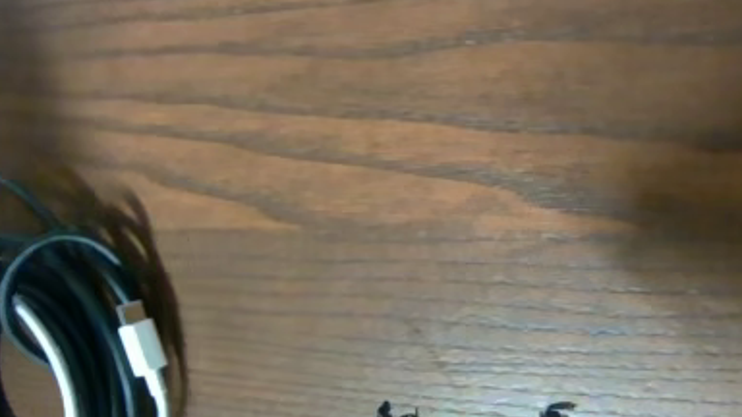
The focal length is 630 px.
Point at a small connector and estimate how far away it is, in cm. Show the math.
Location: (138, 333)
Endpoints: (127, 303), (152, 372)
Span in the image = sqrt((152 - 127)^2 + (372 - 303)^2) = 73 px
Physical span ≈ 2.4 cm
Depth = focal length * physical span / span in the image = 630 * 2.4 / 73 = 20.7 cm
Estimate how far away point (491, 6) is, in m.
0.173
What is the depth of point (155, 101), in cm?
21.8
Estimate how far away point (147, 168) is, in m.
0.218
